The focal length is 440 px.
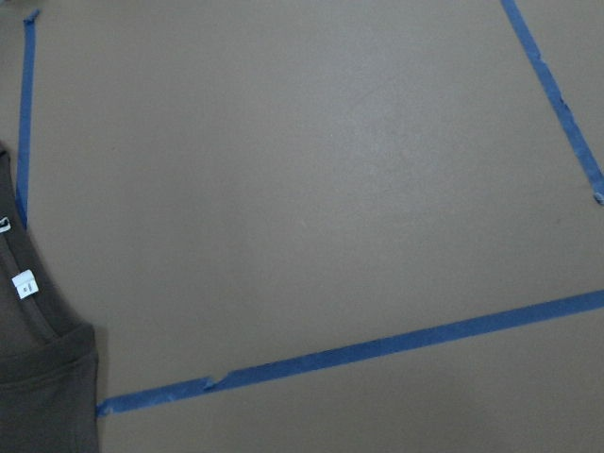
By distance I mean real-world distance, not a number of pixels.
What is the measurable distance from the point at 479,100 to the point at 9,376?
37.1 cm

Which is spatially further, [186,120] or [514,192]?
[186,120]

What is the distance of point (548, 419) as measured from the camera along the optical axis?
0.24 meters

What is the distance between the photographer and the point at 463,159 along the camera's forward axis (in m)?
0.30

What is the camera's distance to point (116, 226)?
0.31 m

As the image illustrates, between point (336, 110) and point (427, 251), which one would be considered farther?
point (336, 110)

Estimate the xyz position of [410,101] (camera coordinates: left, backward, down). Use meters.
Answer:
(-0.078, -0.321, -0.091)

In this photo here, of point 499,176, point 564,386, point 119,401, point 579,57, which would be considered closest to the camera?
point 564,386

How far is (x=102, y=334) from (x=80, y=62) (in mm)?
237

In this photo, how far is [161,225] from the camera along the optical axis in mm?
310

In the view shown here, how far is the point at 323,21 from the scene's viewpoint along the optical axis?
0.36m

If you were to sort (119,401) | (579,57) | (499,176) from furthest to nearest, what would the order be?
1. (579,57)
2. (499,176)
3. (119,401)

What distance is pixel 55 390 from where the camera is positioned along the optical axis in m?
0.28

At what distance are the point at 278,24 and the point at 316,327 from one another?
0.25 m

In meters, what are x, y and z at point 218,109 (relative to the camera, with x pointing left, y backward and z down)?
(0.066, -0.340, -0.090)

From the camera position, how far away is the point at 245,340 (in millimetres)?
274

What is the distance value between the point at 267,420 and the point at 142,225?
0.519 feet

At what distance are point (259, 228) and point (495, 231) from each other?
155mm

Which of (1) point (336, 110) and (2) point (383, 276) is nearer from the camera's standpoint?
(2) point (383, 276)

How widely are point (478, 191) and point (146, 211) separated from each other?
232 mm

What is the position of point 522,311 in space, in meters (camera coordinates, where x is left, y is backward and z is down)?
(-0.131, -0.260, 0.052)

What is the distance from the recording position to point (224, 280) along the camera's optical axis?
29.0cm

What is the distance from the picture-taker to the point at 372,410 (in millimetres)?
251
